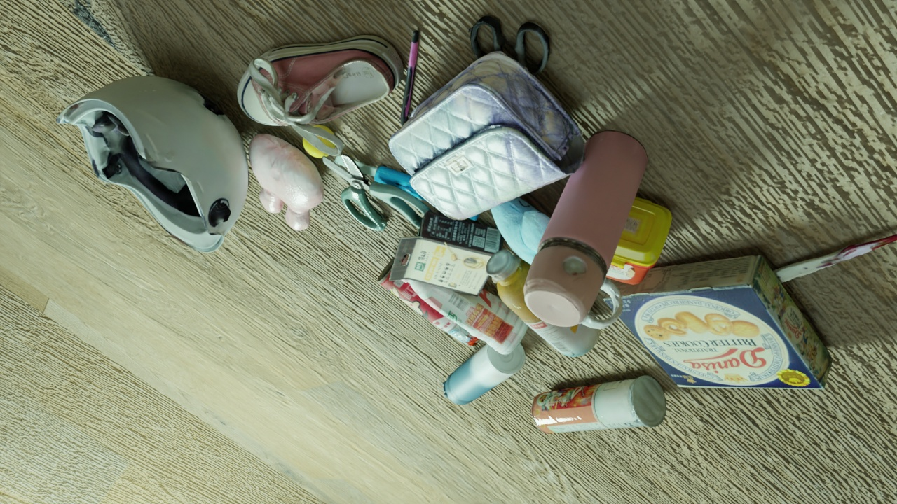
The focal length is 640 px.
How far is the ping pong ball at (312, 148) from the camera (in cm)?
79.7
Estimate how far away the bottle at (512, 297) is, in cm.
80.7
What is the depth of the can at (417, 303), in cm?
95.8
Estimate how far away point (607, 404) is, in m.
0.942
